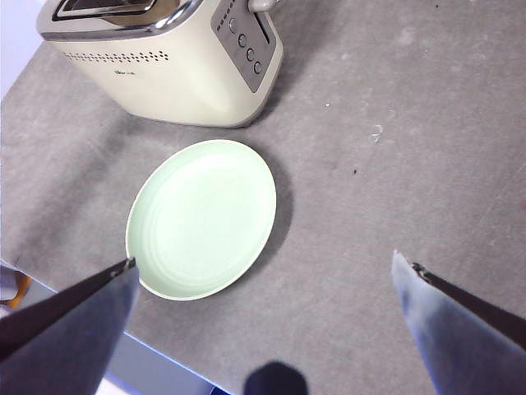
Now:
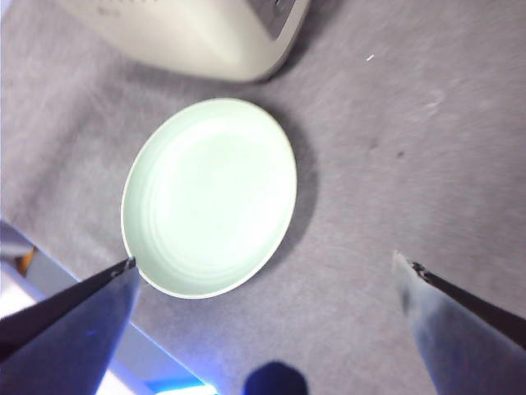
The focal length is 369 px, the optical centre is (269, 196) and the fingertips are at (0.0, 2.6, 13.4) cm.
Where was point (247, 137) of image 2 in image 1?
[235, 168]
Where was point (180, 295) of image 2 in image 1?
[177, 298]
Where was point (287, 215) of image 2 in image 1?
[269, 222]
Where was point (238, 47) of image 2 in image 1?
[227, 99]
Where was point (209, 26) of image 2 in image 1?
[206, 82]
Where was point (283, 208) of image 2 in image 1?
[266, 219]
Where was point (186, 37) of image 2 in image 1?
[187, 91]
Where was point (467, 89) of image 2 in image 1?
[399, 121]
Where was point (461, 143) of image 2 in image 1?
[398, 160]
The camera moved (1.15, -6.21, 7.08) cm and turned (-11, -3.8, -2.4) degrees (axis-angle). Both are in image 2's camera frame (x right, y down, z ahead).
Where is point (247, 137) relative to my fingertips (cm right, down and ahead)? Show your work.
Match in image 1: (235, 168)
Lens distortion: small
Without the rotation = (235, 168) rotated by (11, 3.8, 2.4) degrees = (262, 94)
Disparity in y = 94 − 137 = -43 px
Pixels from centre = 94 − 196 = -102 px
Depth = (focal length × move down − pixels from centre × move ahead) ÷ disparity = (369 × (-6.21) − (-102) × 7.08) ÷ (-43) = (-2291.49 − (-722.16)) ÷ (-43) = -1569.33 ÷ (-43) = 36.5 cm
Right of the camera = (x − centre x) × depth ÷ focal length = (247 − 269) × 36.5 ÷ 369 = -2.2 cm
Down from the camera = (y − centre y) × depth ÷ focal length = (137 − 196) × 36.5 ÷ 369 = -5.8 cm
Offset = (right, down, depth) − fingertips = (-2.2, -5.8, 36.5) − (0.0, 2.6, 13.4) = (-2.2, -8.4, 23.1) cm
If I closed now, would that point be between the fingertips? no
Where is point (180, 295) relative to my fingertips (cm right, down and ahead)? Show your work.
Match in image 1: (177, 298)
Lens distortion: small
Without the rotation = (177, 298) rotated by (11, 3.8, 2.4) degrees = (203, 221)
Disparity in y = 221 − 295 = -74 px
Pixels from centre = 221 − 196 = 25 px
Depth = (focal length × move down − pixels from centre × move ahead) ÷ disparity = (369 × (-6.21) − 25 × 7.08) ÷ (-74) = (-2291.49 − 177) ÷ (-74) = -2468.49 ÷ (-74) = 33.4 cm
Right of the camera = (x − centre x) × depth ÷ focal length = (180 − 269) × 33.4 ÷ 369 = -8.1 cm
Down from the camera = (y − centre y) × depth ÷ focal length = (295 − 196) × 33.4 ÷ 369 = 9.0 cm
Offset = (right, down, depth) − fingertips = (-8.1, 9.0, 33.4) − (0.0, 2.6, 13.4) = (-8.1, 6.4, 20.0) cm
If I closed now, would that point be between the fingertips? no
